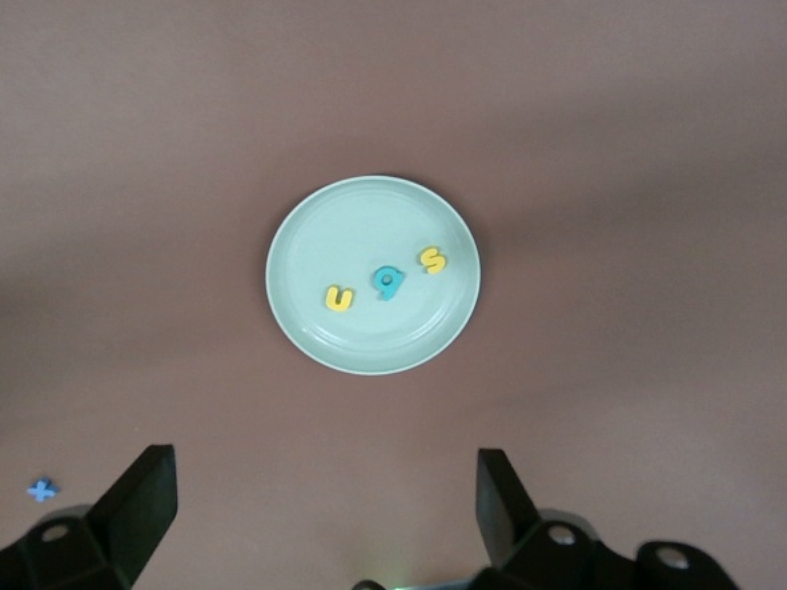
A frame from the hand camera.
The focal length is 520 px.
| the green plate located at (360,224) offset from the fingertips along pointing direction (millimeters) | 325 |
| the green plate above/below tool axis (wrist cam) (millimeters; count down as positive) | -67 |
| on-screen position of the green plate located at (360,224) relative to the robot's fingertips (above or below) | above |
